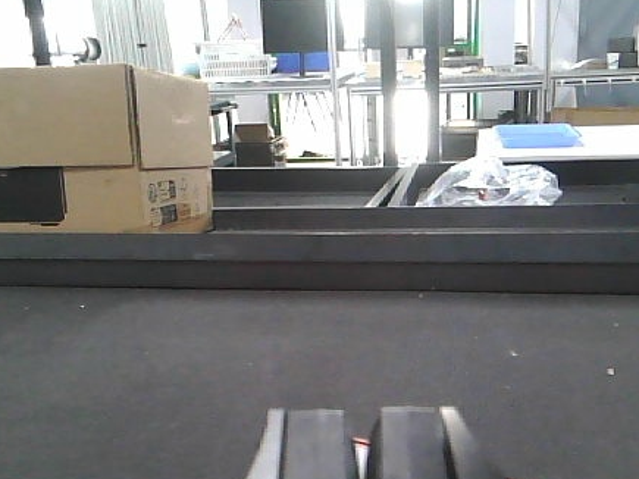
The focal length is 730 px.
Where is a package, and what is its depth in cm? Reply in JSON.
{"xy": [479, 179], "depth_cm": 164.0}
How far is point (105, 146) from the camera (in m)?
0.974
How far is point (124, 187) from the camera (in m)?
0.989
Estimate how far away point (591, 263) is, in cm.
88.1
